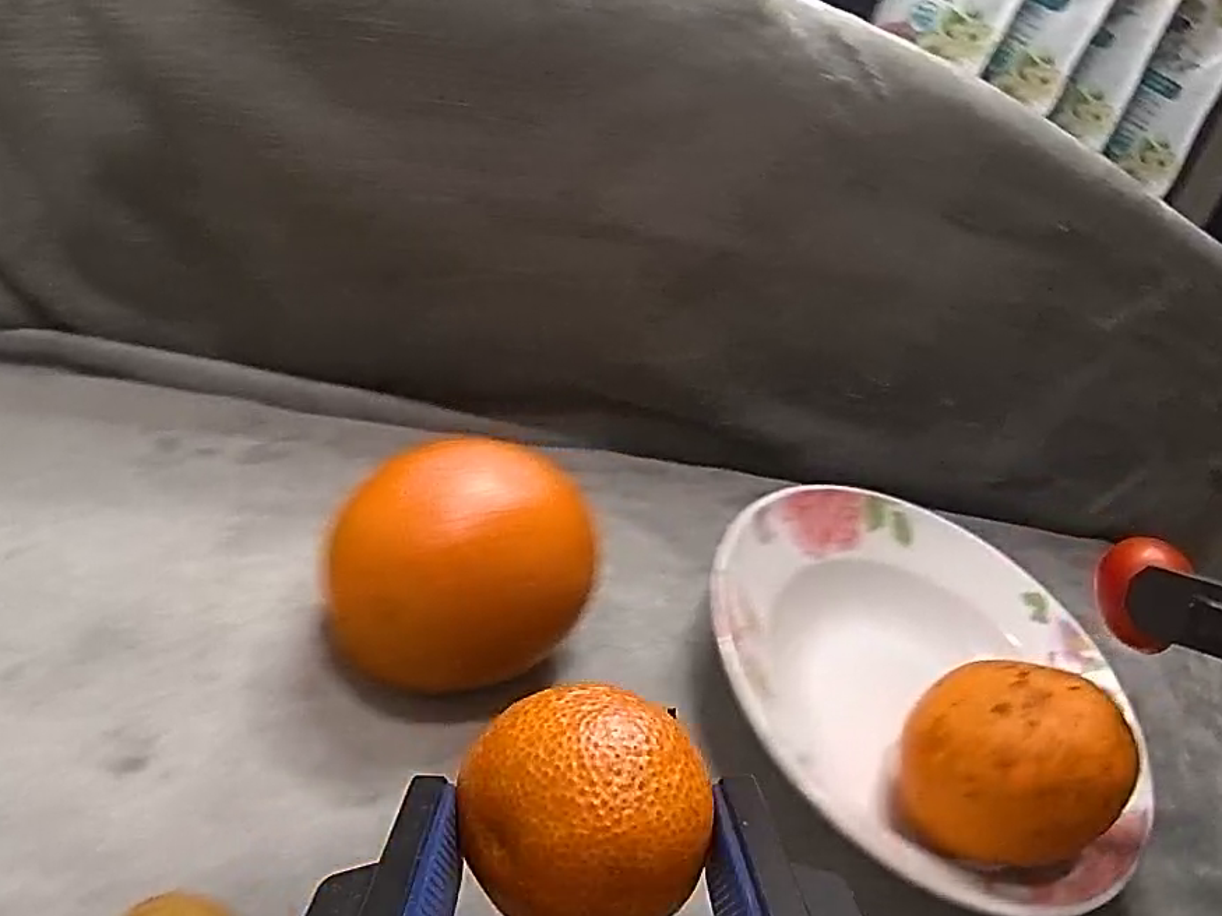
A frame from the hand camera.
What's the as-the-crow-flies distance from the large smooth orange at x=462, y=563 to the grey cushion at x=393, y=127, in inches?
Just about 5.9 in.
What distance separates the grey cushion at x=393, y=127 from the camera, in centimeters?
It's about 24.3 cm away.
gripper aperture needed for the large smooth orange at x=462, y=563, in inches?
Best guess: 2.8 in.
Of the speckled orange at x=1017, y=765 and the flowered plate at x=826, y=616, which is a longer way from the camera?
I think the flowered plate.
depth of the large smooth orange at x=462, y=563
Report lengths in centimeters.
Approximately 20.0 cm.
